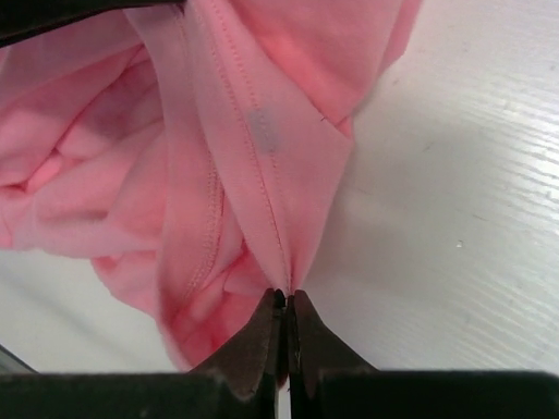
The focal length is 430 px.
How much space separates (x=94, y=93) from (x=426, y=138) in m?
0.151

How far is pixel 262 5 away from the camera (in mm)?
161

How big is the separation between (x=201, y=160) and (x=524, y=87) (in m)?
0.125

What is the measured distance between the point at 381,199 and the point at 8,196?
0.210m

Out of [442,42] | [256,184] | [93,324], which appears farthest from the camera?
[93,324]

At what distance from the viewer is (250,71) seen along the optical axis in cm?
15.2

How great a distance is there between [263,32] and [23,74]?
0.107 metres

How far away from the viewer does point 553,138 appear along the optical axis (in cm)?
15.6

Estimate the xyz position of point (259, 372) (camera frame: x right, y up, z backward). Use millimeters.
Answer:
(-4, -29, -76)

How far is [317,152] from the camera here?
0.522 feet

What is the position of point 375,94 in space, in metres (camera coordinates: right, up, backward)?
(0.040, 0.048, -0.182)

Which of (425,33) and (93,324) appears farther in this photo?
(93,324)

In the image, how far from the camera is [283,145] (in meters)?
0.152

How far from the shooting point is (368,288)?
0.190 m

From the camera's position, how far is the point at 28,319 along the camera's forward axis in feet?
0.945

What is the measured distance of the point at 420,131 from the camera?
17.6 centimetres

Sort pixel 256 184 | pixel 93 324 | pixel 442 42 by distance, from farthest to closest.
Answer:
pixel 93 324 → pixel 442 42 → pixel 256 184

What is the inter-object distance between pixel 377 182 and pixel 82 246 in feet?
0.472

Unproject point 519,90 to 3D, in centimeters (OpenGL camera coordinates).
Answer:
(9.0, 4.5, -16.0)

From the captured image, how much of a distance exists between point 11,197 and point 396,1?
0.226 metres

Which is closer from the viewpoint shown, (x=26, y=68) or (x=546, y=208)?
(x=546, y=208)

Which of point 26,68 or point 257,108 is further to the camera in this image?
point 26,68

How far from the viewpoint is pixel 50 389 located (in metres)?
0.033
